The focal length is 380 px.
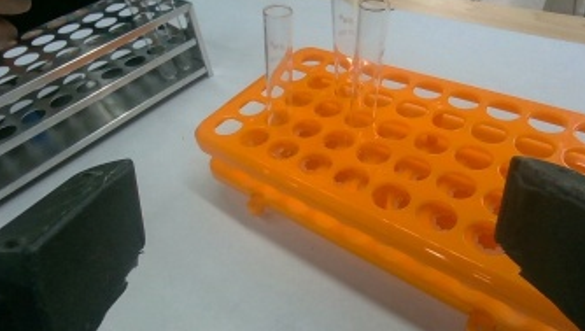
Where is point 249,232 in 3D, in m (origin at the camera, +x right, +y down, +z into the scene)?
(-0.027, 0.042, 0.237)

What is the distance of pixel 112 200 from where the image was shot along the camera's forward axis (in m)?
0.075

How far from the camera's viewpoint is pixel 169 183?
280 mm

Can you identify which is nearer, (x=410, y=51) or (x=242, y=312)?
(x=242, y=312)

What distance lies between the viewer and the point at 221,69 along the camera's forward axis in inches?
15.38

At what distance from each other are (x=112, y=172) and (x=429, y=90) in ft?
0.710

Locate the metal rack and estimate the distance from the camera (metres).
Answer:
[42,98], 0.302 metres

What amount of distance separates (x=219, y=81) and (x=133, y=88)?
80 millimetres

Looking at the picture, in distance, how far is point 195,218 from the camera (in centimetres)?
25.1

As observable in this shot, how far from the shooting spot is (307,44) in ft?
1.325

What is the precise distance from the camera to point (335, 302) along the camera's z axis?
19.7cm

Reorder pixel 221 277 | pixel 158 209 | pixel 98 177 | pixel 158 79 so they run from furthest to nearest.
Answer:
pixel 158 79, pixel 158 209, pixel 221 277, pixel 98 177

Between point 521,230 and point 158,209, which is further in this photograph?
point 158,209

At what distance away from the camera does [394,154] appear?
0.200 metres

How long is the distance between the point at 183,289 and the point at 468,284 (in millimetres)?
149

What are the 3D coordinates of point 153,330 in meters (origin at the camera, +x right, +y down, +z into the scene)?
(-0.074, 0.088, 0.198)

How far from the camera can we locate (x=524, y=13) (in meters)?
0.436

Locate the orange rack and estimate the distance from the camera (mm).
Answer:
(447, 184), 185 mm

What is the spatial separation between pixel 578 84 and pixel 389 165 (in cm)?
21.4
